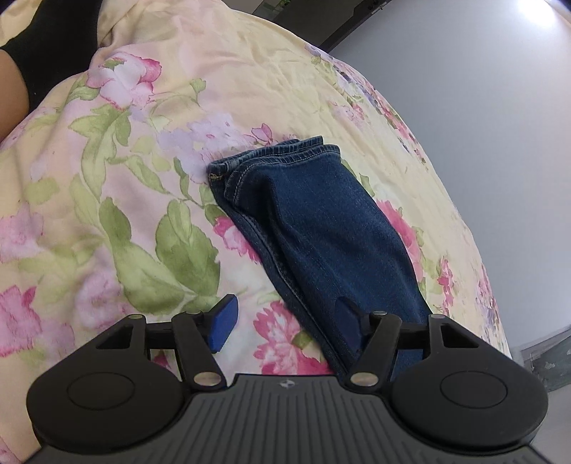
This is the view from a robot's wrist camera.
real distance the yellow floral bedspread at 142,178 to the point at 297,102:
25 cm
estimated 3D distance, the grey wall at 481,106 to the point at 268,198:
199 cm
the point at 141,194 z distance from camera:
14 cm
the yellow floral bedspread at 142,178 z distance from camera:
14 cm
camera proximity the point at 140,181 vs the grey wall at 481,106:
the point at 140,181
